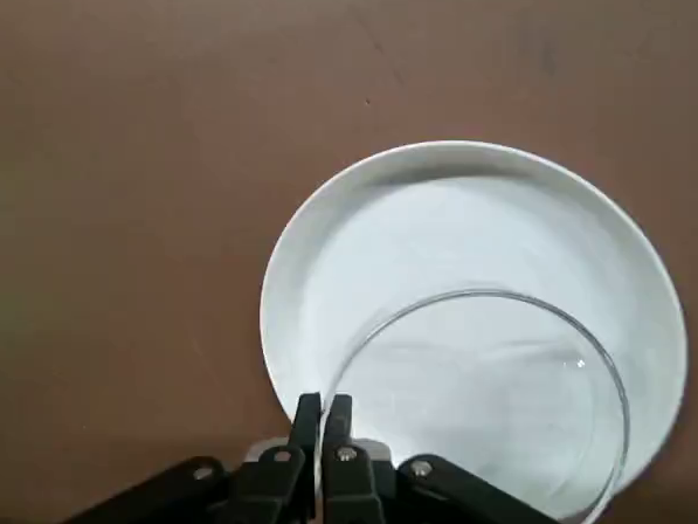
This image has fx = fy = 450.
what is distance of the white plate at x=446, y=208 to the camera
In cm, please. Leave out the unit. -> 20.4
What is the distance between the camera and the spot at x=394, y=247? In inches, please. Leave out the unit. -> 8.5
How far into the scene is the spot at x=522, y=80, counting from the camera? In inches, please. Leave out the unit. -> 7.2
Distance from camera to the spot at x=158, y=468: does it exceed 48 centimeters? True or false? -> false
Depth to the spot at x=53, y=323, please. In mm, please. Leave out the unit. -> 316
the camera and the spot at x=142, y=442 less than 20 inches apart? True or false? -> true
